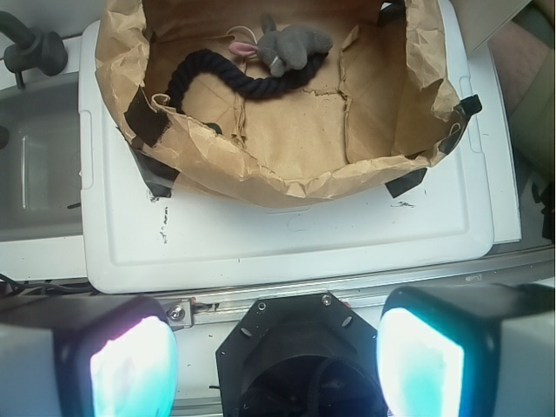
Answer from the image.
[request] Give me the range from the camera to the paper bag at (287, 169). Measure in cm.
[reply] 28.1
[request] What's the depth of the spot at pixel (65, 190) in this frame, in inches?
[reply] 13.6
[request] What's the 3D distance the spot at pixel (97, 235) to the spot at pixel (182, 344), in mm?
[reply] 137
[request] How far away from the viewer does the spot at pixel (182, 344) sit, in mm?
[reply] 275
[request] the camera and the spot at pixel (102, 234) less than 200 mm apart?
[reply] No.
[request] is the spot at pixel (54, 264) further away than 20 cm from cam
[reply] Yes.
